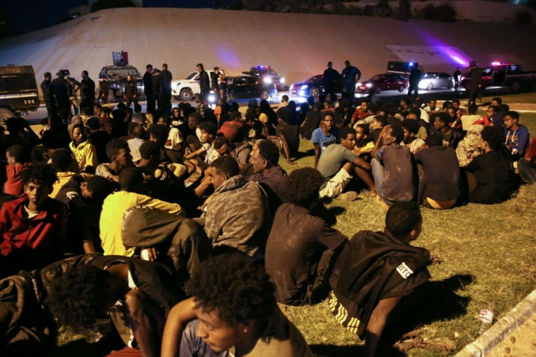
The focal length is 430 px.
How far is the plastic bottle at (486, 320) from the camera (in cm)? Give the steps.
Edge pixels: (490, 303), (480, 334)
True size ≈ 31.3 cm
Size in pixels = √((490 - 480)² + (334 - 303)²) = 33 px
Distance = focal length × true size / size in pixels = 430 × 31.3 / 33 = 407.8 cm
